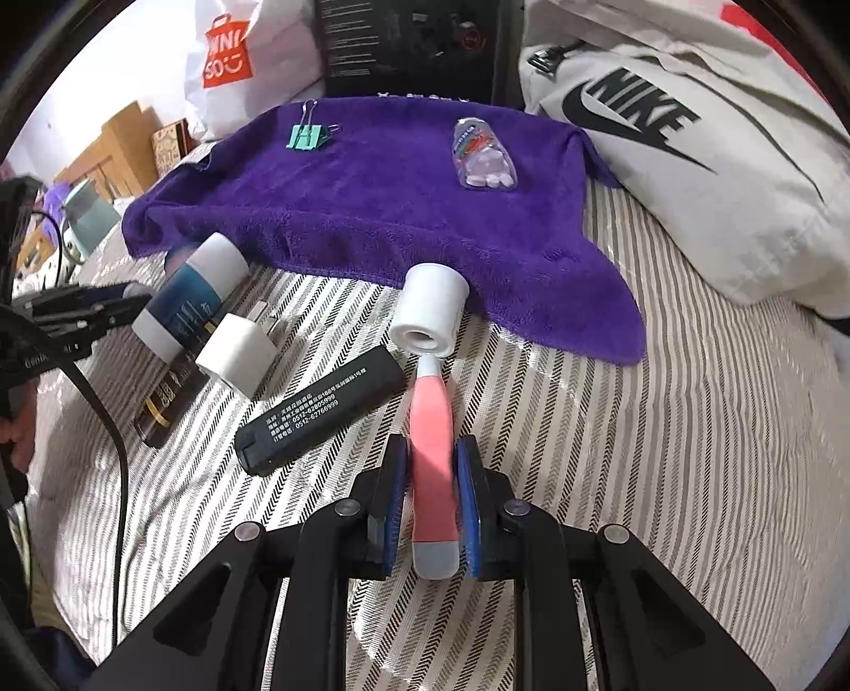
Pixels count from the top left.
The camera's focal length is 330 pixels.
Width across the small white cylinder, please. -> about 2.6 cm
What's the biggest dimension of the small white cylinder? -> about 3.8 cm
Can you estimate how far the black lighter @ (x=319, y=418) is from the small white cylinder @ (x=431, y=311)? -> about 5.9 cm
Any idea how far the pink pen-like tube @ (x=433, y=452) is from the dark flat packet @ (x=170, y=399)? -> about 13.2 cm
